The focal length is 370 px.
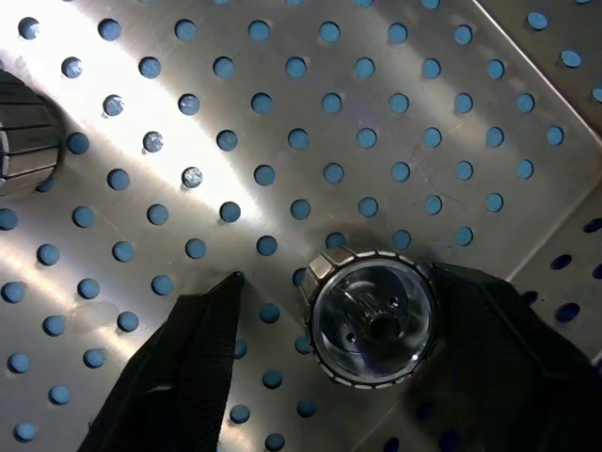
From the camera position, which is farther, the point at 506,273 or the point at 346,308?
the point at 506,273

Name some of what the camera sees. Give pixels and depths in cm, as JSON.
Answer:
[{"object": "roller", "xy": [372, 314], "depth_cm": 9.6}]

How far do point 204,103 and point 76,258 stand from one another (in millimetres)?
60

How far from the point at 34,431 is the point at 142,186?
3.22 inches

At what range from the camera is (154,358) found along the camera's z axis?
0.220 ft

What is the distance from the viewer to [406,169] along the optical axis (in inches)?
4.74

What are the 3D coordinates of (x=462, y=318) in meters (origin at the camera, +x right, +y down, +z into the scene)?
(0.038, 0.022, 0.088)

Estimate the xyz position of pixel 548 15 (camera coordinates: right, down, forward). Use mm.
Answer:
(81, -69, 120)

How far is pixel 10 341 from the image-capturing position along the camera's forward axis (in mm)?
109

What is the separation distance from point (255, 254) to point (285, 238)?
0.011 meters

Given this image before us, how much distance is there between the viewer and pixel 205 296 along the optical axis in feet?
0.279

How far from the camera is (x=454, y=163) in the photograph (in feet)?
0.400

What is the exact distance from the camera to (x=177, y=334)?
0.236ft

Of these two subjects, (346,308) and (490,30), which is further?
(490,30)

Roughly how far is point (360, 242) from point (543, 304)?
6.4 cm

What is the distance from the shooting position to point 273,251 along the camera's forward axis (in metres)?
0.116

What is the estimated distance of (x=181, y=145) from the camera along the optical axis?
0.111 m
